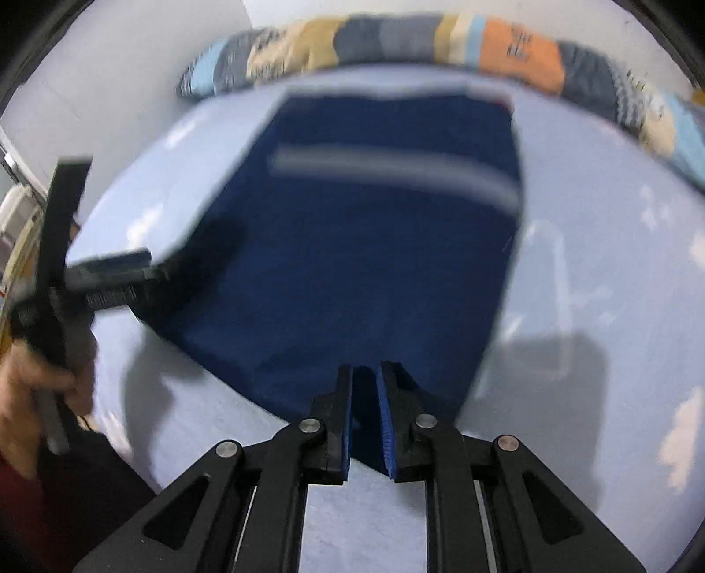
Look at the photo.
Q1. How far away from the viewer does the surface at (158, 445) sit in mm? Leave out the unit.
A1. 157

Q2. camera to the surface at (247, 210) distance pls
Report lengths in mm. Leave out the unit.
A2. 220

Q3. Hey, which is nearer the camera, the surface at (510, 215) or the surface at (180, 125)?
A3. surface at (510, 215)

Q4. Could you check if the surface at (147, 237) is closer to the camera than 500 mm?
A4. yep

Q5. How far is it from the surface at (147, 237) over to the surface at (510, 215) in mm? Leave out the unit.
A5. 449

